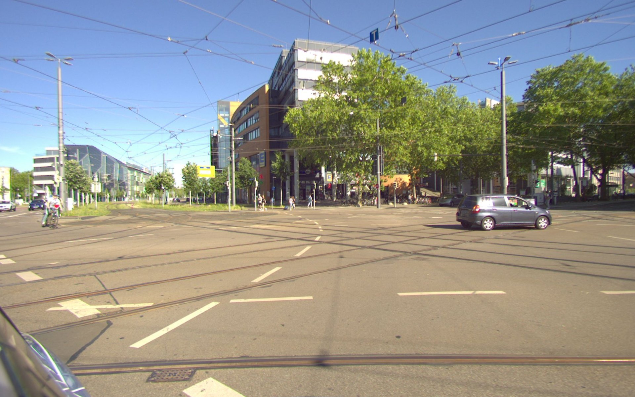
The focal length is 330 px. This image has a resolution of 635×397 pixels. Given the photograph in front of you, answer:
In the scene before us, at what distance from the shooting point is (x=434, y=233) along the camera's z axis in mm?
13984

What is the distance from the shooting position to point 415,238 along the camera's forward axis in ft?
40.1

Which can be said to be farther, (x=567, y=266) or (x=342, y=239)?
(x=342, y=239)

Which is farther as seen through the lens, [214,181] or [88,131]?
[214,181]

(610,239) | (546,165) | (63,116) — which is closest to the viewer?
(610,239)

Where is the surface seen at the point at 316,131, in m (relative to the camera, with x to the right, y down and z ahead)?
(0.45, -8.79, 45.50)

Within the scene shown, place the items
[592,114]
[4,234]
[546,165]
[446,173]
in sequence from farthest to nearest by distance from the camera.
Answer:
[446,173], [592,114], [546,165], [4,234]

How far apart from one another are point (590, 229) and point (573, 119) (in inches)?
1369

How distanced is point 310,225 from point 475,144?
161 feet

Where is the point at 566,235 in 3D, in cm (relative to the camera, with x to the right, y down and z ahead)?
(998, 145, 1296)

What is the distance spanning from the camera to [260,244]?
431 inches

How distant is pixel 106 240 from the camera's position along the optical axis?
12.3 m

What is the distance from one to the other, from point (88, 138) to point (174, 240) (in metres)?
26.8

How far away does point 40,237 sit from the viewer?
13436mm

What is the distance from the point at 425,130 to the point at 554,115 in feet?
50.6

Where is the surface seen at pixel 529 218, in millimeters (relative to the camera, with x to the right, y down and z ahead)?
(9156, 846, 13904)

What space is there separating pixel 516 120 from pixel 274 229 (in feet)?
156

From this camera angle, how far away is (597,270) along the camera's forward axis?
6.78 meters

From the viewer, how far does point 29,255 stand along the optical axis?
8.97m

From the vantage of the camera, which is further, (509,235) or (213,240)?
(509,235)

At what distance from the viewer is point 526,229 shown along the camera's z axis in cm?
1372

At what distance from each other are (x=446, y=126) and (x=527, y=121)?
33.8 ft

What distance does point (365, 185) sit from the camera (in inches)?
1713
